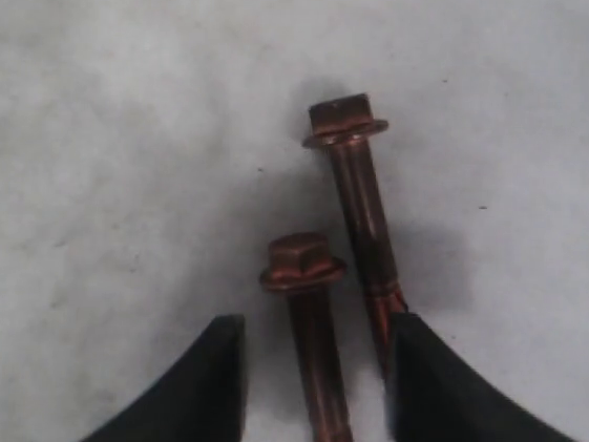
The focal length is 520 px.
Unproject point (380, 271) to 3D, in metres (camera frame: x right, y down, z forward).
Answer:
(0.022, 0.013, 0.130)

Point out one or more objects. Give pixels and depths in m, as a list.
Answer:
- white cloth [100, 132]: 0.125 m

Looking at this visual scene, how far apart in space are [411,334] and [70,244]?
81 millimetres

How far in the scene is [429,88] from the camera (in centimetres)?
14.1

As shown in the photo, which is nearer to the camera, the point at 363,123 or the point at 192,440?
the point at 192,440

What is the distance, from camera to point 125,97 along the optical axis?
0.13m

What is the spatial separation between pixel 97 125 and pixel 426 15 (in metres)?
0.09

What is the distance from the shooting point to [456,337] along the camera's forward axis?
148 millimetres

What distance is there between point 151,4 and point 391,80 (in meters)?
0.06

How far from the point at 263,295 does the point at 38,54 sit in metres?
0.08

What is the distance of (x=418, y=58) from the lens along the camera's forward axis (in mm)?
140

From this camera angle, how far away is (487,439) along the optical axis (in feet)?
0.23

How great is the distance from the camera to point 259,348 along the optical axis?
137mm

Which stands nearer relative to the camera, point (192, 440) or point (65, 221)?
point (192, 440)

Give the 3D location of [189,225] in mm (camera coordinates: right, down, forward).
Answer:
(-26, 1, 131)

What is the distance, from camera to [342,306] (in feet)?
0.46

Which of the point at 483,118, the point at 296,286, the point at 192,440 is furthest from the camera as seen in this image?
the point at 483,118

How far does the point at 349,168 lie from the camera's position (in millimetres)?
126
